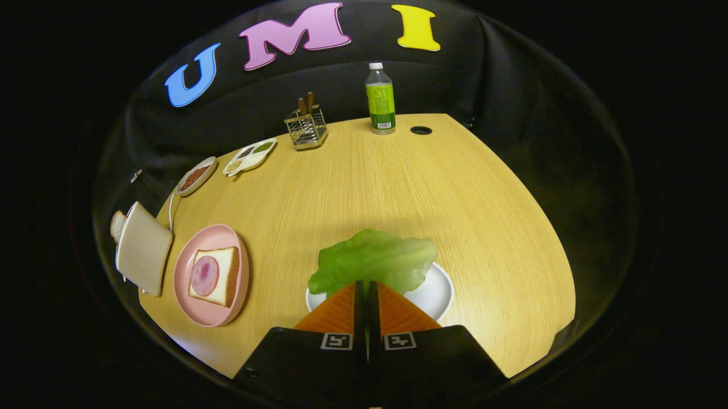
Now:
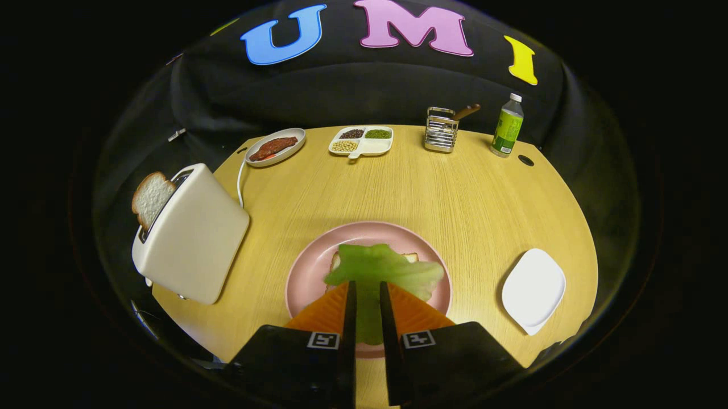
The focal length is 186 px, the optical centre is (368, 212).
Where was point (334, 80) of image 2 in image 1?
[232, 107]
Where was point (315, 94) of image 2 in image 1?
[223, 122]
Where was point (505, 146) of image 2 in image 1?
[382, 122]
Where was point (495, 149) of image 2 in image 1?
[375, 129]
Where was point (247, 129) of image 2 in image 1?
[185, 161]
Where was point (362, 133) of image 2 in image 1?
[252, 149]
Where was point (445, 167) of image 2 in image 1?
[305, 163]
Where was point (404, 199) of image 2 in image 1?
[254, 202]
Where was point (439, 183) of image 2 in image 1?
[290, 180]
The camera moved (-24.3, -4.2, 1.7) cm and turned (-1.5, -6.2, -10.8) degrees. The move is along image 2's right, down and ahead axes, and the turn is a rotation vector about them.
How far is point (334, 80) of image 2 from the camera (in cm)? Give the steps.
In image 1: (232, 107)
Lens distortion: too large to triangulate
Depth by eye ≈ 44.5 cm
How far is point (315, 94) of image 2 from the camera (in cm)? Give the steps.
In image 1: (223, 122)
Lens distortion: too large to triangulate
Depth by eye ≈ 48.7 cm
